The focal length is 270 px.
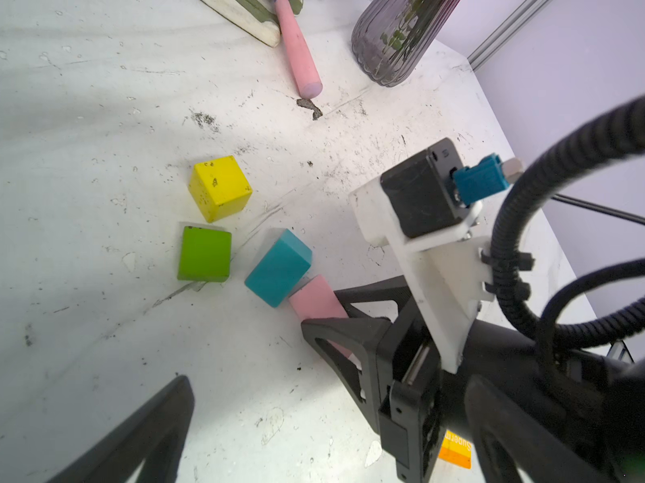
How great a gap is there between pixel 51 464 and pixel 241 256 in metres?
0.130

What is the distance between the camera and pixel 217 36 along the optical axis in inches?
10.59

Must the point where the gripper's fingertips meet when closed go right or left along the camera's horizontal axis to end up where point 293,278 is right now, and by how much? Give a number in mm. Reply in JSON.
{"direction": "left", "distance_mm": 23}

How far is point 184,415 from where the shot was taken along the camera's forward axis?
0.304 feet

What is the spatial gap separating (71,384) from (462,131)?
603 millimetres

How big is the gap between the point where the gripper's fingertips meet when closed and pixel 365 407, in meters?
0.081

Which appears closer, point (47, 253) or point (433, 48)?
point (47, 253)

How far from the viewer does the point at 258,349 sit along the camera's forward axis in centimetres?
18.9

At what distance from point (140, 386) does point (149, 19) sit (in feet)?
0.881

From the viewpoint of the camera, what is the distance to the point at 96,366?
0.147 meters

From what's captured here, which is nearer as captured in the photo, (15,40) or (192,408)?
(192,408)

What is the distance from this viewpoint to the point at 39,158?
0.165 meters

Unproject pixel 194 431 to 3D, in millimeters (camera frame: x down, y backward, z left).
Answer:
(100, -157, 71)

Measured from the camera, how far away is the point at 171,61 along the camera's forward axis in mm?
233

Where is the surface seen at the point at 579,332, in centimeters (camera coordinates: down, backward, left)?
(3.6, -11.2, -11.0)

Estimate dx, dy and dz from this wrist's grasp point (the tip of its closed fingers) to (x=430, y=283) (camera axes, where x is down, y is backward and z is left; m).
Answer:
(-0.031, -0.030, -0.048)

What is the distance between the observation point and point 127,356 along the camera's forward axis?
154mm

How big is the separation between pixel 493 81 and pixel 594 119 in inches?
32.64

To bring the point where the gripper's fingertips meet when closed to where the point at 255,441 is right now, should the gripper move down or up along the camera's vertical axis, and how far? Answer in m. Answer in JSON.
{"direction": "down", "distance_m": 0.065}

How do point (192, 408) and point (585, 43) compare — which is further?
point (585, 43)

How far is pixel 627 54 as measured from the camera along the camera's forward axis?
511 mm

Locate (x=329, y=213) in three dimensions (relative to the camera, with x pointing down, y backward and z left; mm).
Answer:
(-26, -265, -7)

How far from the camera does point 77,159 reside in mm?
174

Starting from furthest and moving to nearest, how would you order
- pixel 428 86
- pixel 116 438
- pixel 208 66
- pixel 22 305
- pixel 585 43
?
pixel 585 43 → pixel 428 86 → pixel 208 66 → pixel 22 305 → pixel 116 438

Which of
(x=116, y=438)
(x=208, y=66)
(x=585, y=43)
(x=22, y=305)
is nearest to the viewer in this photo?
(x=116, y=438)

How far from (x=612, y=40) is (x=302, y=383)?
836 mm

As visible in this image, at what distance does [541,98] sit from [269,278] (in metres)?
0.777
